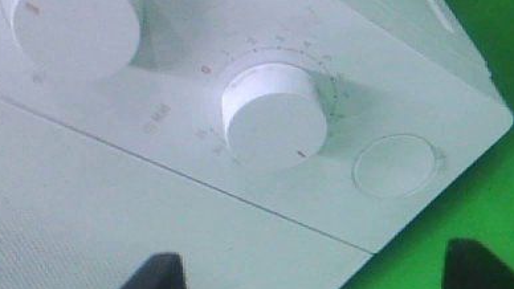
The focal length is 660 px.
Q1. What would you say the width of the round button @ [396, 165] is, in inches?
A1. 1.3

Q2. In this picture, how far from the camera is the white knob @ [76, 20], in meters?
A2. 0.196

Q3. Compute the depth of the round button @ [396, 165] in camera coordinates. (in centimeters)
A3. 26.5

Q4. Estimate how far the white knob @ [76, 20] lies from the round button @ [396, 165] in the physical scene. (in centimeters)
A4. 13.4

